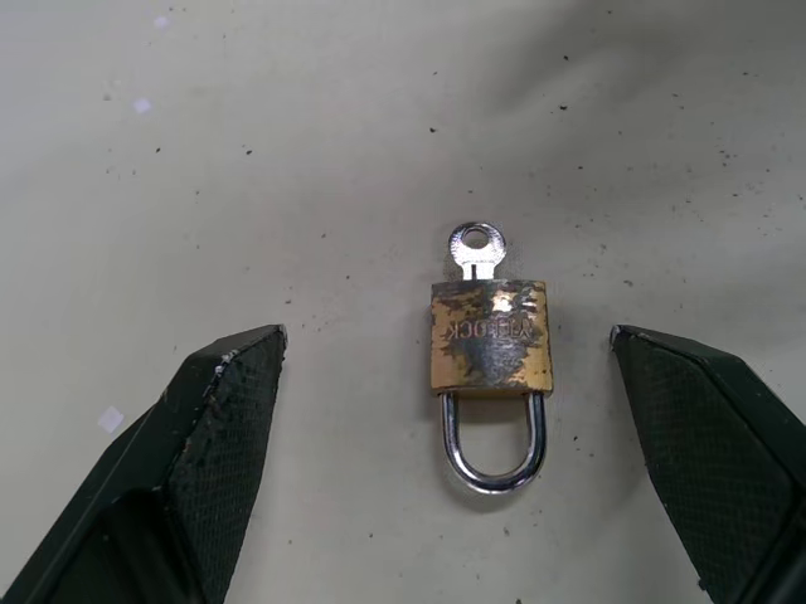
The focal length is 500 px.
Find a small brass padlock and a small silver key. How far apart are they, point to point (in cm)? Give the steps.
Small brass padlock: at (491, 336), depth ≈ 9.4 cm
Small silver key: at (476, 251), depth ≈ 11.1 cm
Offset across the image ≈ 1.8 cm
Depth offset = 11.1 - 9.4 = 1.7 cm
Straight-line distance = √(offset across the image² + depth offset²) = √(1.8² + 1.7²) = 2.5 cm
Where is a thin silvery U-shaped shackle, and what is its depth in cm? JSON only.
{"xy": [537, 434], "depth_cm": 9.3}
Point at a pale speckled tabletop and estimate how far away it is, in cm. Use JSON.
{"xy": [252, 152], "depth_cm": 13.6}
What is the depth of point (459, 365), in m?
0.094
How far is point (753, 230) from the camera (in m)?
0.108
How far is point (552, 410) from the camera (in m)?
0.099
